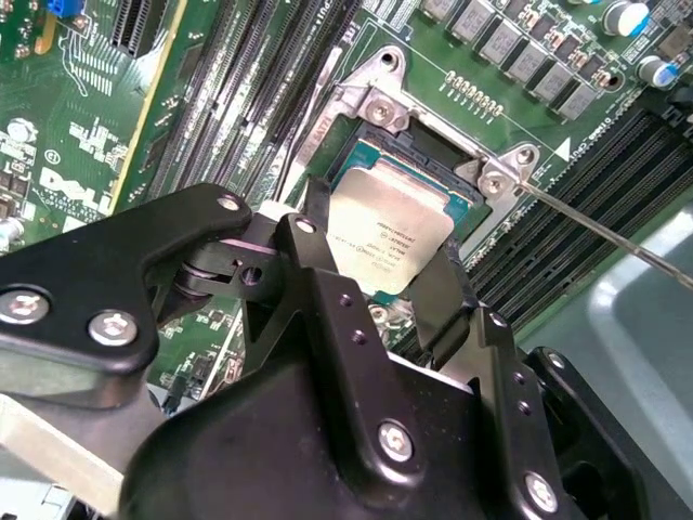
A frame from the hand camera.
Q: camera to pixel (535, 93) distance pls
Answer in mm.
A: That's 129 millimeters.
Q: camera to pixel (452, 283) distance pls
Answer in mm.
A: That's 135 millimeters.
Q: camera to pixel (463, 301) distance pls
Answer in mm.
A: That's 126 millimeters.
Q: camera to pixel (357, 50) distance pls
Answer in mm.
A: That's 127 millimeters.
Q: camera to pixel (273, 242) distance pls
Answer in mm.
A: That's 110 millimeters.
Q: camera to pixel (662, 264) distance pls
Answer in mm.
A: That's 96 millimeters.
